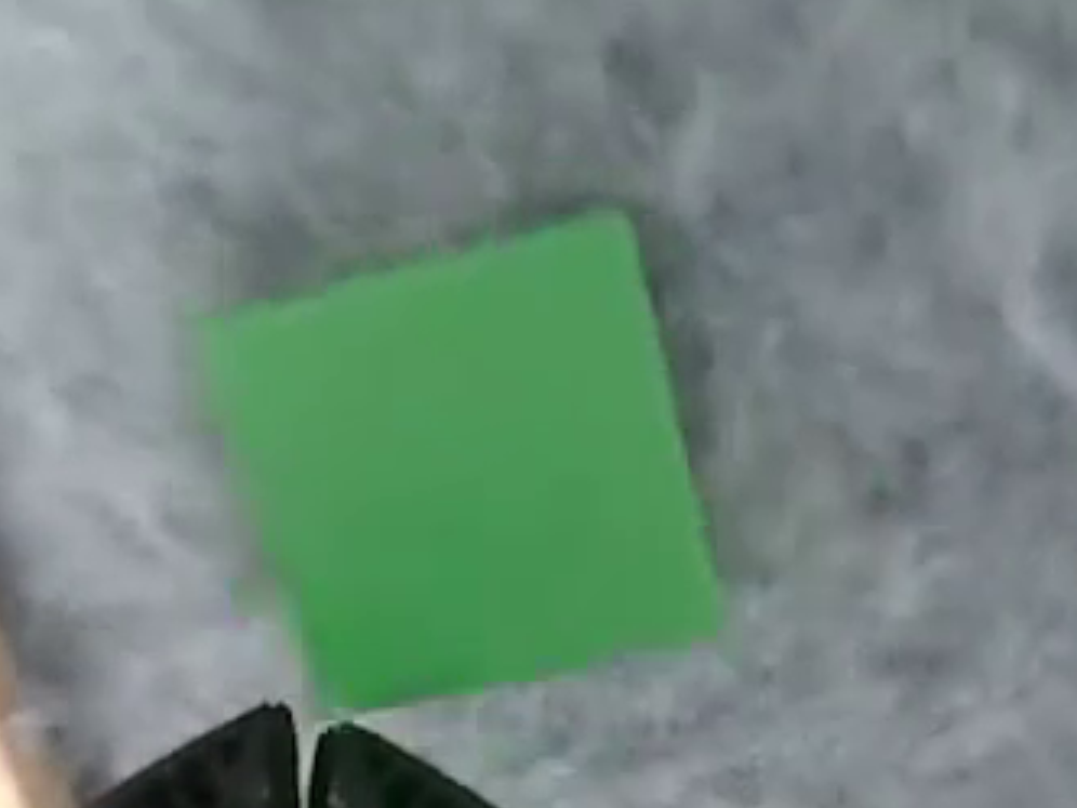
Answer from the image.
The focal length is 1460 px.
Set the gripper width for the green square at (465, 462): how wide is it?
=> Around 3.5 cm, I'd say.
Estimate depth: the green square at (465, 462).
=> Roughly 11.8 cm.
